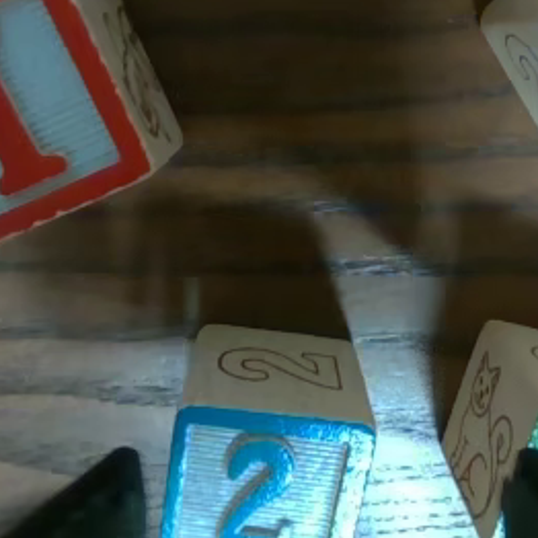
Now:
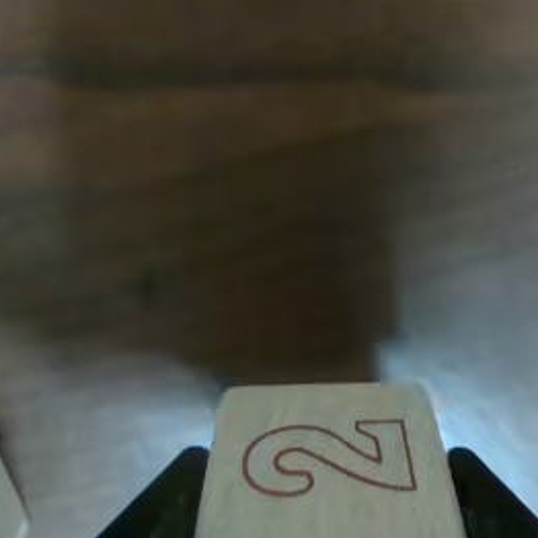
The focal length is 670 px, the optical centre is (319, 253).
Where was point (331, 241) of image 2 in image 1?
out of view
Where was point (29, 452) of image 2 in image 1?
out of view
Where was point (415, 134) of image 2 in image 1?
out of view
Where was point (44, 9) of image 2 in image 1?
out of view
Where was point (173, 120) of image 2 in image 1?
out of view
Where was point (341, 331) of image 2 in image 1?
out of view
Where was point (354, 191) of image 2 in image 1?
out of view
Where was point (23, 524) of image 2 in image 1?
out of view
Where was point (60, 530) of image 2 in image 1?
out of view
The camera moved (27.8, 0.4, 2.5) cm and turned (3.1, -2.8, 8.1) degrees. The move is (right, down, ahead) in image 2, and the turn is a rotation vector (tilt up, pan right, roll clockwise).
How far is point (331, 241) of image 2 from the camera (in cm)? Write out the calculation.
Match in image 1: out of view, so can't triangulate
Depth ≈ 11.1 cm
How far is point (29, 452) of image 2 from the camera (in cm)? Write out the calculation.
Match in image 1: out of view, so can't triangulate
Depth ≈ 11.6 cm
